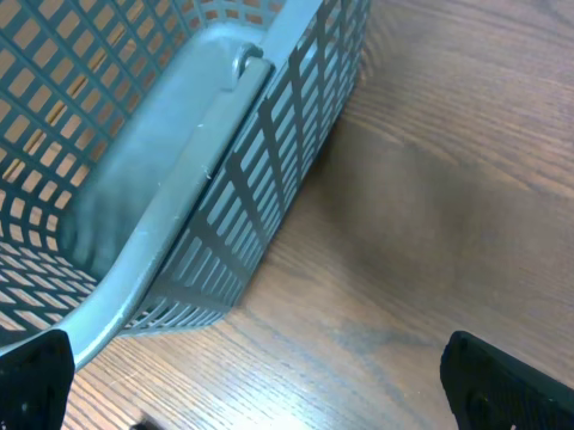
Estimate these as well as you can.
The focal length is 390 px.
<question>how far away is the spot at pixel (x=383, y=369) from the camera in this shot
Use mm.</question>
<answer>363</answer>
<question>Quick one: depth of the spot at pixel (x=181, y=131) (mm)?</question>
<answer>455</answer>
<question>I need to know which is nearer the camera, the spot at pixel (x=411, y=378) or the spot at pixel (x=368, y=183).</question>
<answer>spot at pixel (x=411, y=378)</answer>
<question>Estimate the camera's range to the spot at pixel (x=480, y=302). Use mm.</question>
<answer>374</answer>
<question>Along the viewing direction, how far away is the spot at pixel (x=573, y=152) (mm)?</question>
<answer>416</answer>
<question>The spot at pixel (x=428, y=253) is how far from the camera (mm)?</question>
<answer>395</answer>
